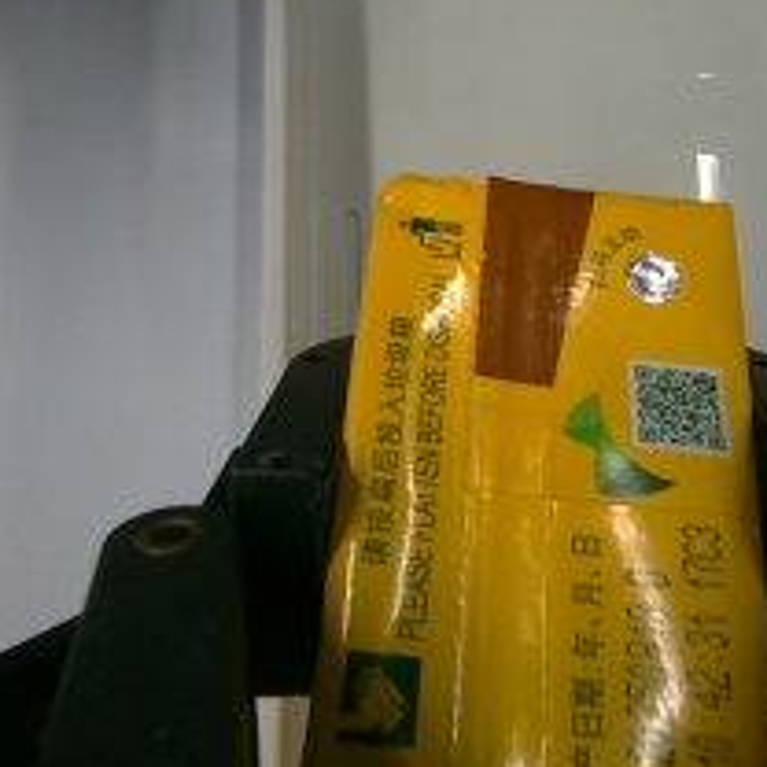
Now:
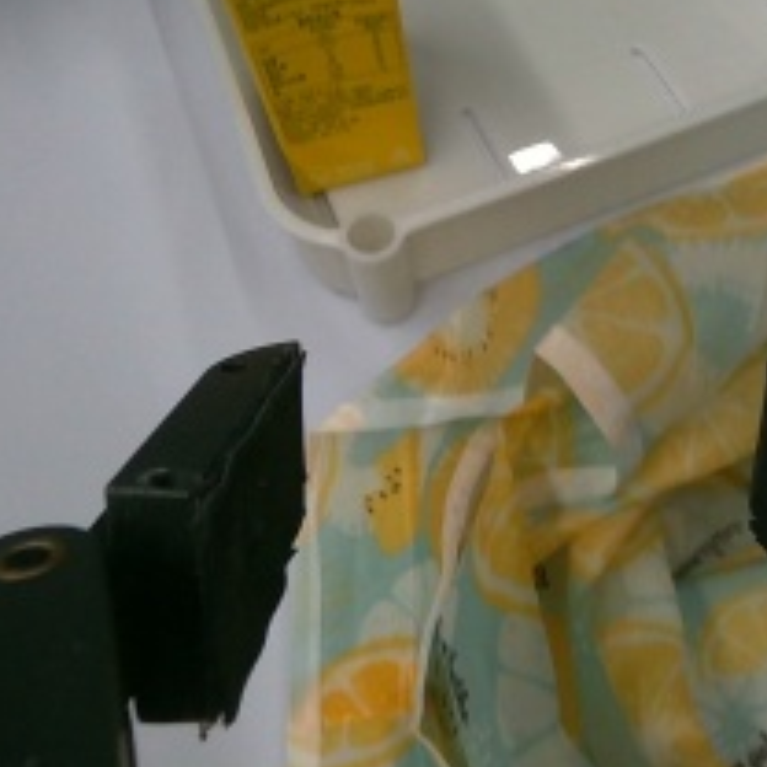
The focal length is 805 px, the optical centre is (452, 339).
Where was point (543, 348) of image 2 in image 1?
out of view
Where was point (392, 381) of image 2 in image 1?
out of view
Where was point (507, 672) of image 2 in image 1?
out of view
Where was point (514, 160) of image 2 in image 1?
out of view
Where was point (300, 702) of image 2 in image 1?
out of view
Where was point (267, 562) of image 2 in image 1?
on the gripper
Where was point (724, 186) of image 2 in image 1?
out of view
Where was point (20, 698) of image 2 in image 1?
on the gripper
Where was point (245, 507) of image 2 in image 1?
on the gripper
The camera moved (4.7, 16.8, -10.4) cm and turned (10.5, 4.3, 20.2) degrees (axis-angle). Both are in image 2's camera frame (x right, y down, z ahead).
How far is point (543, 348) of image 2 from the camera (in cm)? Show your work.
Same point in image 1: out of view, so can't triangulate
Estimated depth ~ 15.0 cm
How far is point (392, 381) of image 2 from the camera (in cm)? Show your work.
Same point in image 1: out of view, so can't triangulate
Estimated depth ~ 20.0 cm
